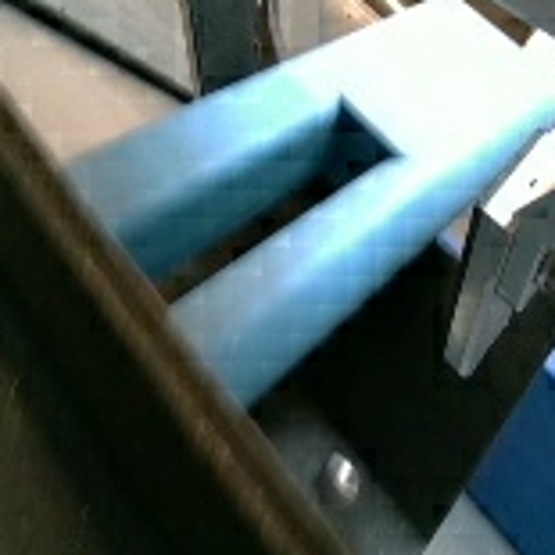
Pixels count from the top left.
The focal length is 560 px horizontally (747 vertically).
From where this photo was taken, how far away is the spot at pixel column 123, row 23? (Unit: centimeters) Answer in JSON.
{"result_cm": 36.5}

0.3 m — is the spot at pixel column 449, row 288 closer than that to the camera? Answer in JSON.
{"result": true}

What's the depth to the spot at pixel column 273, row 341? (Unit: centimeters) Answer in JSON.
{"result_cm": 10.5}

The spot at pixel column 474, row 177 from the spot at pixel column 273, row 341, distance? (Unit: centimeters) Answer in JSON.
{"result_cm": 7.5}

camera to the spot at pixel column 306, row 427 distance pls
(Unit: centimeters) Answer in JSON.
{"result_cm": 15.3}

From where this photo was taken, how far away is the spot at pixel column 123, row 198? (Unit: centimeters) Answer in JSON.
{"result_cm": 11.5}

